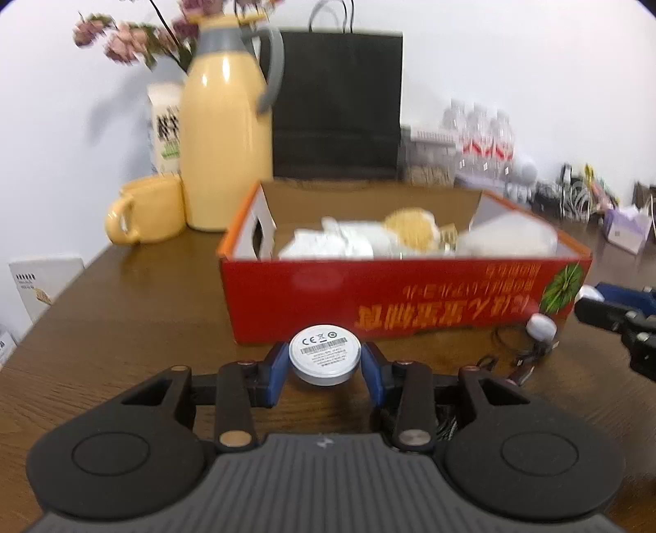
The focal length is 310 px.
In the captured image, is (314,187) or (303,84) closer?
(314,187)

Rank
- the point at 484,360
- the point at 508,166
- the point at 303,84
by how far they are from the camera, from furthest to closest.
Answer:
the point at 508,166, the point at 303,84, the point at 484,360

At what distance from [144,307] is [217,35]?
0.36 meters

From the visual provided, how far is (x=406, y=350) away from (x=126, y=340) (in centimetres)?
22.1

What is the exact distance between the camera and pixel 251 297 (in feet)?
0.62

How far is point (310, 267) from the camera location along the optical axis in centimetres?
18.3

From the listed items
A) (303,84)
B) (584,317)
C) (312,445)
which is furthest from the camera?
(303,84)

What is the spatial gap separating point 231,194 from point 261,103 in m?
0.13

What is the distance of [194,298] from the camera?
0.26 meters

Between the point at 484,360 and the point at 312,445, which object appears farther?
the point at 484,360

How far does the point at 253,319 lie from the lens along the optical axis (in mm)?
201

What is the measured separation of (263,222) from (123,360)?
0.21 m

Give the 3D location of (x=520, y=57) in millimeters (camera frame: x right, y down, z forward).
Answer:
(485, -541, 502)

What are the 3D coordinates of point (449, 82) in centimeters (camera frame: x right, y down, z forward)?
(27.5, -42.9, 54.8)

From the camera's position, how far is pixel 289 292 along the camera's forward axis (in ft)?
0.62

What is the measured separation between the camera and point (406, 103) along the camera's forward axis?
1.878 feet

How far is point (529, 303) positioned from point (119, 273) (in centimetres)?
42.8

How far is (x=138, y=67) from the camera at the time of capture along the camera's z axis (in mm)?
470

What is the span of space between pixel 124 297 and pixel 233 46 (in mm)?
340

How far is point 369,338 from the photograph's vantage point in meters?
0.22

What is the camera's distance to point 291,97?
464 millimetres

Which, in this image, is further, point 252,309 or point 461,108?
point 461,108

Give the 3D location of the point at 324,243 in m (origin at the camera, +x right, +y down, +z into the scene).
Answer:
(-0.002, -0.027, 0.265)
